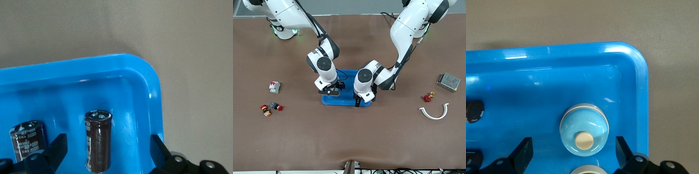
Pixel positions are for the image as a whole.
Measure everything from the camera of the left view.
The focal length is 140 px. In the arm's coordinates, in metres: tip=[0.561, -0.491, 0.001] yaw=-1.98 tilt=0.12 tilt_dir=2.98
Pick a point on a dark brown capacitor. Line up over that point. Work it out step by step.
Dark brown capacitor: pixel (98, 145)
Spot straight below the gripper: (108, 141)
Offset right in the image ≈ -0.009 m
Offset up in the image ≈ 0.010 m (as if seen from straight overhead; perspective puts the point's pixel below the landing spot)
Image right, in the arm's axes = (cos(yaw), sin(yaw)) = (cos(-1.98), sin(-1.98)) = (-0.398, -0.917)
Image up, in the arm's axes = (-sin(yaw), cos(yaw)) = (0.917, -0.398)
Move = offset right × image right + offset up × image up = -0.009 × (-0.398, -0.917) + 0.010 × (0.917, -0.398) = (0.013, 0.004) m
Target = tip + move = (0.561, -0.491) + (0.013, 0.004) = (0.574, -0.487) m
Distance to move = √(0.013² + 0.004²) = 0.014 m
Already lined up (within 0.02 m)? 0.014 < 0.02, so yes
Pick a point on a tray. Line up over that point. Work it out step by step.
Tray: pixel (145, 72)
Spot straight below the gripper: (108, 141)
Offset right in the image ≈ 0.036 m
Offset up in the image ≈ 0.082 m
Image right, in the arm's axes = (cos(yaw), sin(yaw)) = (cos(-1.98), sin(-1.98)) = (-0.398, -0.917)
Image up, in the arm's axes = (-sin(yaw), cos(yaw)) = (0.917, -0.398)
Move = offset right × image right + offset up × image up = 0.036 × (-0.398, -0.917) + 0.082 × (0.917, -0.398) = (0.061, -0.066) m
Target = tip + move = (0.561, -0.491) + (0.061, -0.066) = (0.622, -0.557) m
Distance to move = √(0.061² + (-0.066)²) = 0.090 m
Already lined up (within 0.02 m)? 0.090 ≥ 0.02, so no
